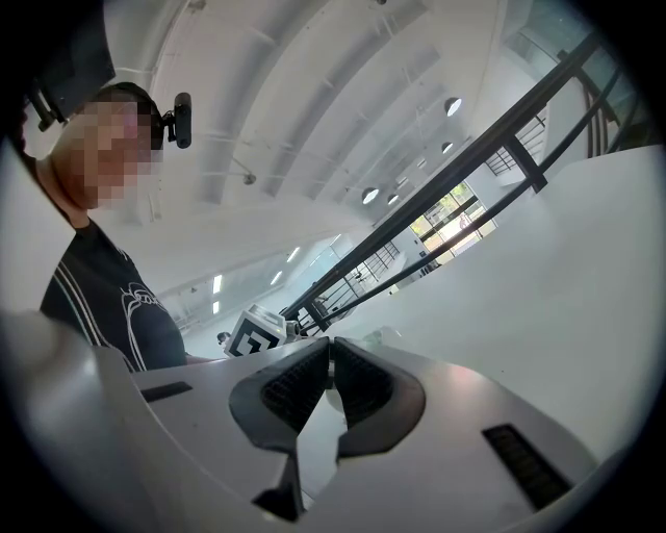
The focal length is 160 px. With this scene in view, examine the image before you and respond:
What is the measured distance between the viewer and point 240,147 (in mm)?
2294

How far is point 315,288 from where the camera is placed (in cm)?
103.5

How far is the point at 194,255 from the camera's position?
2225mm

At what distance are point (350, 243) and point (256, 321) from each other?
20.313ft

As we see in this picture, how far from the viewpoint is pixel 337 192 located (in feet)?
18.832

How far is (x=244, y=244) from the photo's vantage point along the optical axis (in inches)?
119.74

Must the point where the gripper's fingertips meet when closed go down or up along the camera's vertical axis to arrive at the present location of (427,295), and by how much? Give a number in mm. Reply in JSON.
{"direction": "down", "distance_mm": 35}

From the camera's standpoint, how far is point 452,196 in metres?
6.145

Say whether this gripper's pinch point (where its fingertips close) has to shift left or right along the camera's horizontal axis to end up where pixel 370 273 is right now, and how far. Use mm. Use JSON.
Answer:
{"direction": "right", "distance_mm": 1353}

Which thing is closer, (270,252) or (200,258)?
(200,258)

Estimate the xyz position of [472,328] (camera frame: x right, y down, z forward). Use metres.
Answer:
(0.221, 0.100, 0.190)

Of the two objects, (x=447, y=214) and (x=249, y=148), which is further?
(x=447, y=214)

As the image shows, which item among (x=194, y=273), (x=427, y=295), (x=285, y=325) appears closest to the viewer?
(x=285, y=325)

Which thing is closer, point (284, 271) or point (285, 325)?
point (285, 325)

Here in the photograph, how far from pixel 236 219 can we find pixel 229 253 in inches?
34.20

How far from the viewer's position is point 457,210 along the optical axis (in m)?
6.047

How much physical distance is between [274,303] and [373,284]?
4.664 meters

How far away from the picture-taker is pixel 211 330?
5085mm

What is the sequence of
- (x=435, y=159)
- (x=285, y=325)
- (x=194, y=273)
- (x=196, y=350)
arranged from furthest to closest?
(x=435, y=159) → (x=196, y=350) → (x=194, y=273) → (x=285, y=325)

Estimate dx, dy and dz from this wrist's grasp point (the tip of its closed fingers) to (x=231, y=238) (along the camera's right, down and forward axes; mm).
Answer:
(-2067, -589, 2760)

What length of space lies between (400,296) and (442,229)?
26.545 ft

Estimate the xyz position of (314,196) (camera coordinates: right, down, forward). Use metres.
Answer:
(-0.632, -2.378, 5.144)

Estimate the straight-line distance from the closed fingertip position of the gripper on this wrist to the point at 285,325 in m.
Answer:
0.139

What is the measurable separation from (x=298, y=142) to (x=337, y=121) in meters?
1.159

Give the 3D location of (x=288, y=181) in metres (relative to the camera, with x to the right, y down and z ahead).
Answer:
(-1.237, -2.332, 4.003)

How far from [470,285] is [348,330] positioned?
515 millimetres

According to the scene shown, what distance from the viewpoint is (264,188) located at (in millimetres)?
3768
